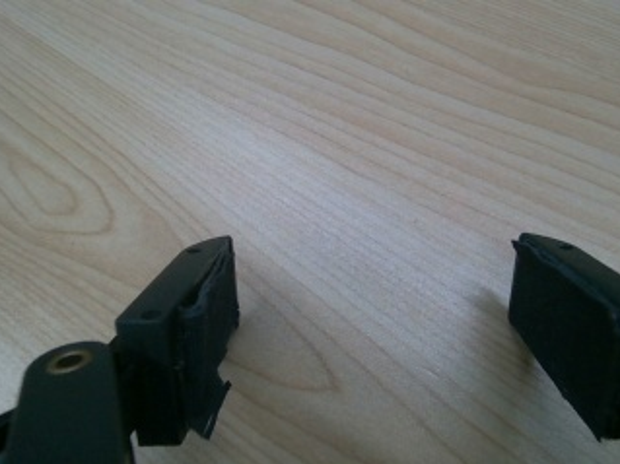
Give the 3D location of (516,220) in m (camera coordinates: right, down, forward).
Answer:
(0.061, -0.003, 0.120)

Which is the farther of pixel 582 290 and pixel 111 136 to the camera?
pixel 111 136

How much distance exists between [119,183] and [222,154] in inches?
1.27

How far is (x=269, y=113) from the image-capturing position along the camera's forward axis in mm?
145

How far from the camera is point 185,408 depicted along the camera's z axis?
0.223ft

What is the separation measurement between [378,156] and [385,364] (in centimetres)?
6.5

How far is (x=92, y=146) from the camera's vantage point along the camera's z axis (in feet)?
0.465

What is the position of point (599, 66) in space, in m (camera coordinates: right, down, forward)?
(0.107, -0.061, 0.148)

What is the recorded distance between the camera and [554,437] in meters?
0.092

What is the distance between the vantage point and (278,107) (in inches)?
5.74

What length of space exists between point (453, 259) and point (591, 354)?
0.051 meters

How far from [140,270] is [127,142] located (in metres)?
0.048

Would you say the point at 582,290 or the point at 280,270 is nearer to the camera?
the point at 582,290

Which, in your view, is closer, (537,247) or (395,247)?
(537,247)

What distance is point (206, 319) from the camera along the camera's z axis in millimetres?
71

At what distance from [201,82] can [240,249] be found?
7.0 cm

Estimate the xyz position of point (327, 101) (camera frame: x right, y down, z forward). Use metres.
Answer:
(0.006, -0.045, 0.146)

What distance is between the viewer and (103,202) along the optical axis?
0.130m

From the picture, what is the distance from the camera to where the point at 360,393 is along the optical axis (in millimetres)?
99

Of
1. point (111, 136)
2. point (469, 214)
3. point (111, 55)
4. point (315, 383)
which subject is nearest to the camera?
point (315, 383)

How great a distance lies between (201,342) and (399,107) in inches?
4.22

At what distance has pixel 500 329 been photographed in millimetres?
105

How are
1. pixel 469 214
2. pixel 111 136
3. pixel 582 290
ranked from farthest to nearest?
pixel 111 136 > pixel 469 214 > pixel 582 290
